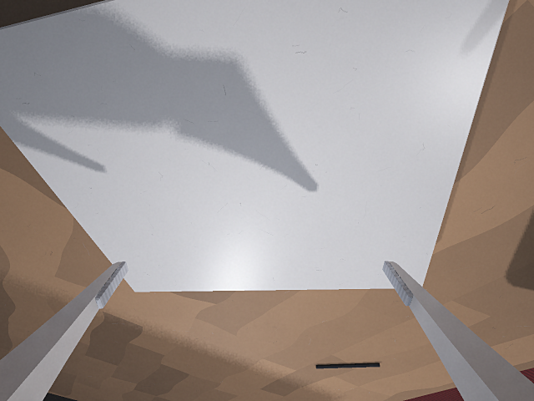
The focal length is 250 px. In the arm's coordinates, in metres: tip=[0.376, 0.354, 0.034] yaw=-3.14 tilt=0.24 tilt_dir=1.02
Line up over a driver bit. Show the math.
Driver bit: at (348, 365)
Where the gripper would land: (269, 194)
Offset right in the picture ≈ 0.109 m
Offset up in the picture ≈ -0.270 m
Picture right, in the arm's axes = (cos(yaw), sin(yaw)) = (cos(-3.14), sin(-3.14)) = (-1.000, -0.002)
Picture up, in the arm's axes = (-sin(yaw), cos(yaw)) = (0.002, -1.000)
Move = offset right · picture right + offset up · picture up = 0.109 · (-1.000, -0.002) + (-0.270) · (0.002, -1.000) = (-0.110, 0.270) m
Goal = tip + move = (0.376, 0.354) + (-0.110, 0.270) = (0.266, 0.624) m
Distance to move = √((-0.110)² + 0.270²) = 0.292 m
Already lined up (within 0.02 m)? 0.292 ≥ 0.02, so no
